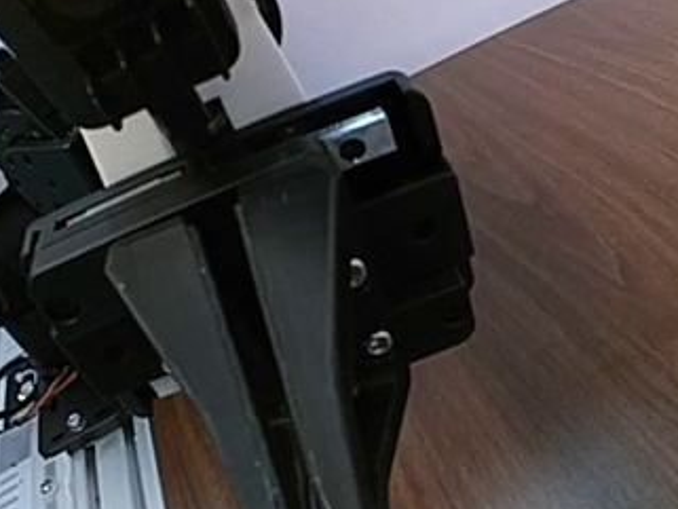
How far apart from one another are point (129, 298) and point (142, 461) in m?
0.293

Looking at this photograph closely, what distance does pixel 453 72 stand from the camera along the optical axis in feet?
2.046

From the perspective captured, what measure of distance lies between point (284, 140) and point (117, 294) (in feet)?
0.162

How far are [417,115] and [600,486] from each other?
19.8 cm

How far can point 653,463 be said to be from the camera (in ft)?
0.903

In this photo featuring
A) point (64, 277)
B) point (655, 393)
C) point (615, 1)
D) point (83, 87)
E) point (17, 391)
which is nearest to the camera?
point (83, 87)

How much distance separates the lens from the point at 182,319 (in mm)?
128

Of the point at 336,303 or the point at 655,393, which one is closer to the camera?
the point at 336,303

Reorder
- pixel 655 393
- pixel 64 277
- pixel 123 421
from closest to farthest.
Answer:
pixel 64 277, pixel 655 393, pixel 123 421

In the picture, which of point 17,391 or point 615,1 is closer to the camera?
point 17,391

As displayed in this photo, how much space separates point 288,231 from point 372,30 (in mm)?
550

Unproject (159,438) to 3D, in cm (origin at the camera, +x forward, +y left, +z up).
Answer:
(40.4, 10.6, -10.7)

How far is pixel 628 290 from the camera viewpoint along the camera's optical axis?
0.355m

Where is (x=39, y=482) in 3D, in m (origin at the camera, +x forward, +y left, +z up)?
(0.409, 0.189, -0.142)

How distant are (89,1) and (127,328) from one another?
0.076 metres

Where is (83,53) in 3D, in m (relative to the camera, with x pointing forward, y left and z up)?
(0.111, 0.042, 0.034)

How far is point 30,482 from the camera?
1.351ft

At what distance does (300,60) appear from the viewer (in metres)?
0.634

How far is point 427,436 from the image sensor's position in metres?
0.334

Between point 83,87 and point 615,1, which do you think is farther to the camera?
point 615,1

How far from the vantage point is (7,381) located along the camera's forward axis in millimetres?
507

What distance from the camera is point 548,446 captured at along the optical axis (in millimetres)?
303

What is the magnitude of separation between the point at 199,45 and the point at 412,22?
0.569 metres
